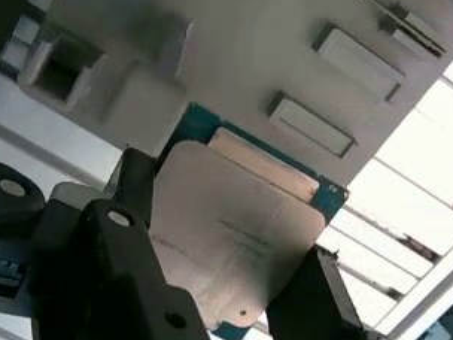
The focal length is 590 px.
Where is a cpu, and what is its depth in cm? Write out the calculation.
Position in the image: (239, 234)
Edge pixels: (157, 175), (293, 271)
Apparent size = √((293 − 157)² + (271 − 175)²) = 166 px
Actual size ≈ 4.2 cm
Depth = focal length × actual size / apparent size = 590 × 4.2 / 166 = 14.9 cm
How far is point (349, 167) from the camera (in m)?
0.383
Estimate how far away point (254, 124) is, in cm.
37.0
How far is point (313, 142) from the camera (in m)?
0.369
